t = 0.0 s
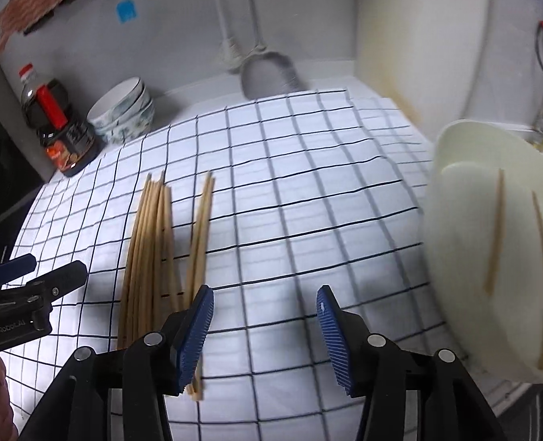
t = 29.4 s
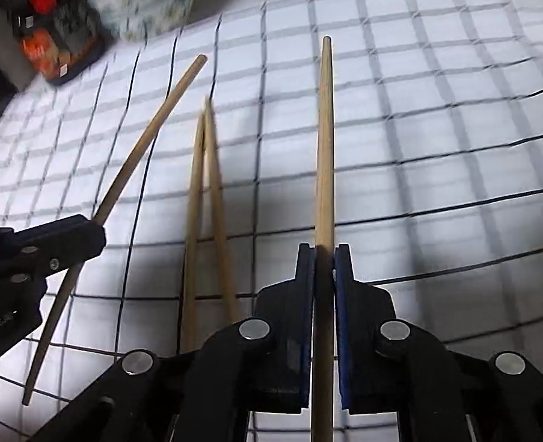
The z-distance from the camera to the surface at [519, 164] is twenty centimetres.
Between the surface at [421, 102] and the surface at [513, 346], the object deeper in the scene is the surface at [421, 102].
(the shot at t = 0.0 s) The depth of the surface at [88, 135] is thirty-seven centimetres.
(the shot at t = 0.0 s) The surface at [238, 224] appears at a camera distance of twenty-five centimetres.
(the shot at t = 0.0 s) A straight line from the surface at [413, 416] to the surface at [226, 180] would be thirty centimetres long.
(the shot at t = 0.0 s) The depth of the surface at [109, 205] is twenty-nine centimetres.
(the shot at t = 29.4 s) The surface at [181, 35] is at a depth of thirty-four centimetres.
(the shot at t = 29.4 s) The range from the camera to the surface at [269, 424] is eighteen centimetres.
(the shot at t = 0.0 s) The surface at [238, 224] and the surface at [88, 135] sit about forty centimetres from each other.
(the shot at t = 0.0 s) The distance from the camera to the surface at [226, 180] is twenty-nine centimetres.
